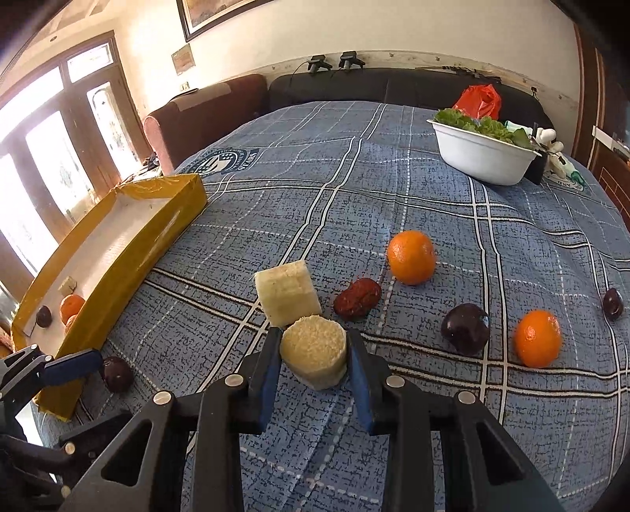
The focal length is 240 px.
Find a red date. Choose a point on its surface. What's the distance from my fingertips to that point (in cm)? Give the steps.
Where the fingertips would meet: pixel (313, 338), depth ≈ 12.9 cm
Red date: pixel (357, 297), depth ≈ 13.8 cm
Ahead = object depth − fingertip depth = 13.8 − 12.9 = 0.9 cm
Right of the fingertips ≈ 2.6 cm
Down from the fingertips ≈ -2.1 cm
Distance = √(ahead² + right² + down²) = √(0.9² + 2.6² + (-2.1)²) = 3.5 cm
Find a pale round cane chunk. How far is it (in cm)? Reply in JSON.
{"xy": [314, 355], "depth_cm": 10.3}
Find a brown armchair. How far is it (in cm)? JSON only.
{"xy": [197, 114], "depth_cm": 108.0}
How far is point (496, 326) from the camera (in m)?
0.120
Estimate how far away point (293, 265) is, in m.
0.134
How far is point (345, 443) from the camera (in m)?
0.098
